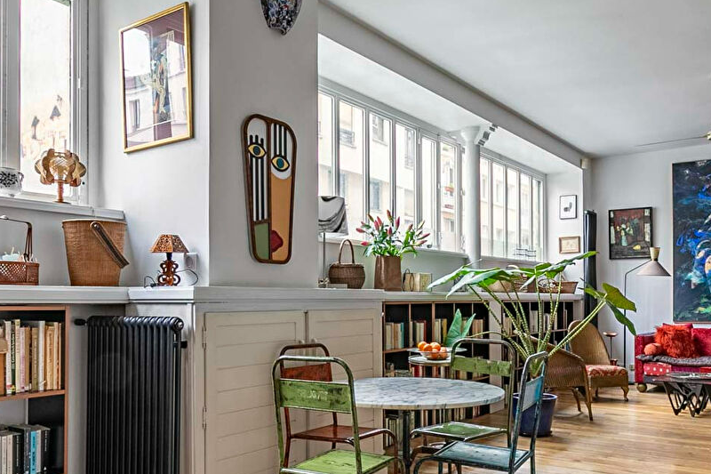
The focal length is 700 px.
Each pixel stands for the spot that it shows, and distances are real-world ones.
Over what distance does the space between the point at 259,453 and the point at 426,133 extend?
435 centimetres

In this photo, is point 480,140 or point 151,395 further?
point 480,140

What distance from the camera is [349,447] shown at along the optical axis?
3.57 meters

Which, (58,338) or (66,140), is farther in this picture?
(66,140)

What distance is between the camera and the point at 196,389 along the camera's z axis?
310cm

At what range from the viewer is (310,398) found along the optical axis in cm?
265

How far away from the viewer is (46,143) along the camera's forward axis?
3.68m

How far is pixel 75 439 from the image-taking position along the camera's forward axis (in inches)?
138

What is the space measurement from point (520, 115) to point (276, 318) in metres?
4.86

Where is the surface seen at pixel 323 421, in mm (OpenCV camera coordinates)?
(-165, 1000, 3770)

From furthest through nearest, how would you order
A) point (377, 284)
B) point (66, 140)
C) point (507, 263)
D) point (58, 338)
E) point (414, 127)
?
point (507, 263)
point (414, 127)
point (377, 284)
point (66, 140)
point (58, 338)

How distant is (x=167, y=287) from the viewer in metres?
3.23

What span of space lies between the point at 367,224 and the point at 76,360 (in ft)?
9.43

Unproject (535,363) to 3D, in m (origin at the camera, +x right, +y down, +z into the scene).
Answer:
(0.78, 0.55, 2.99)

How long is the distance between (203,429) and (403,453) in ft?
2.96

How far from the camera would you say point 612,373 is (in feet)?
23.6

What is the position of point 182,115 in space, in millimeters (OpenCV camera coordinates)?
(-820, -577, 3436)

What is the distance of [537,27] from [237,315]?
3.17 meters

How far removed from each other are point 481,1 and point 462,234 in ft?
10.5

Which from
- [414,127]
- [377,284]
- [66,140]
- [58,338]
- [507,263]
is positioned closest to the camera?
[58,338]

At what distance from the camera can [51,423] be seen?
3.20m

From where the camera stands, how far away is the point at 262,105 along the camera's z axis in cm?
367

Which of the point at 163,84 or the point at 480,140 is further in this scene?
the point at 480,140
